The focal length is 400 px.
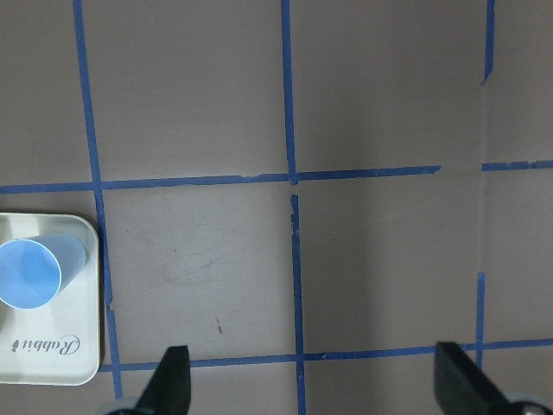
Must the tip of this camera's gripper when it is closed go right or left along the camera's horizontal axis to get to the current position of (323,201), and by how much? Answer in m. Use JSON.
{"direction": "right", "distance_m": 0.044}

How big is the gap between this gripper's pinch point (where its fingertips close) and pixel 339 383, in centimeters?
42.3

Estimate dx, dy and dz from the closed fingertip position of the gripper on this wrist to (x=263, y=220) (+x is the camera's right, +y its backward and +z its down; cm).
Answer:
(-3.1, -34.3, -4.3)

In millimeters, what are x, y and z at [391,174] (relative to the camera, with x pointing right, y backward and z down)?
(141, -501, -44)

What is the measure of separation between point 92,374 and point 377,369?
0.373 metres

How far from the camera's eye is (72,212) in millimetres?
493

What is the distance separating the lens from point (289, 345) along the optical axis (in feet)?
1.732

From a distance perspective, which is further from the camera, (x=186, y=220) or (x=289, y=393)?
(x=289, y=393)

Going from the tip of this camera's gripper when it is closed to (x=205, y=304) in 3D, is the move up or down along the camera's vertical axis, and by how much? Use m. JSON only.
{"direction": "down", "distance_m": 0.066}

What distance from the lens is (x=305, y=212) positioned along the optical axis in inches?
19.83

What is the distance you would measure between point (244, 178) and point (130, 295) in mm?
209

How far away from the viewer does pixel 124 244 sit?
19.72 inches

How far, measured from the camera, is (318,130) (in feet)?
1.606

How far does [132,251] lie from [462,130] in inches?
17.22

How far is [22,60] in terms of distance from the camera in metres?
0.466

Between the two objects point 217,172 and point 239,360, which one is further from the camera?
point 239,360

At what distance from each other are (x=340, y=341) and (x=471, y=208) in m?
0.241

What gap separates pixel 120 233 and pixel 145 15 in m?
0.262

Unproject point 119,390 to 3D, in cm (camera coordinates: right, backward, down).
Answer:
(-21.0, -52.8, 23.9)

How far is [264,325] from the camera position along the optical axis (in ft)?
1.715

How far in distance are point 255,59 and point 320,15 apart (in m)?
0.092

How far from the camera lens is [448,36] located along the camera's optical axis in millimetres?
479

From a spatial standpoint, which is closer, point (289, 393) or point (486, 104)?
point (486, 104)

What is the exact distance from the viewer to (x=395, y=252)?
51.5 cm

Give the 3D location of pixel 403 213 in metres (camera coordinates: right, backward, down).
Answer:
(0.158, -0.508, 0.005)
